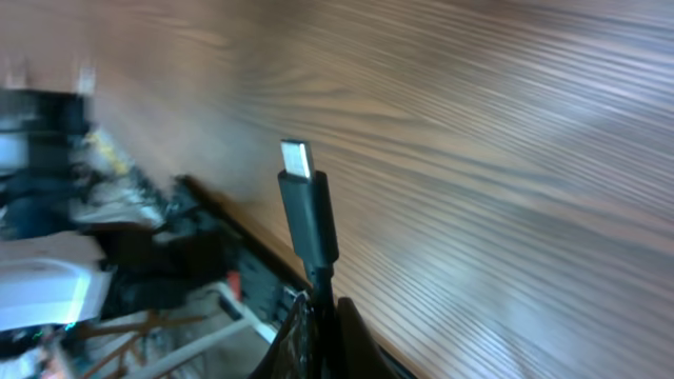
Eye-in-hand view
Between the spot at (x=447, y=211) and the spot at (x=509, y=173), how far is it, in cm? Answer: Approximately 5.3 cm.
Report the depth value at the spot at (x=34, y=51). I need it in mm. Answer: 620 mm.
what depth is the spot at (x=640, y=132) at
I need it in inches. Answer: That's 7.4 in.
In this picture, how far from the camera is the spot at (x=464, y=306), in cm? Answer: Roughly 26.3 cm from the viewpoint.
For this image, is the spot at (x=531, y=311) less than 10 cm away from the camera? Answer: no
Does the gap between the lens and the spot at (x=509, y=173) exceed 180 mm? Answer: yes
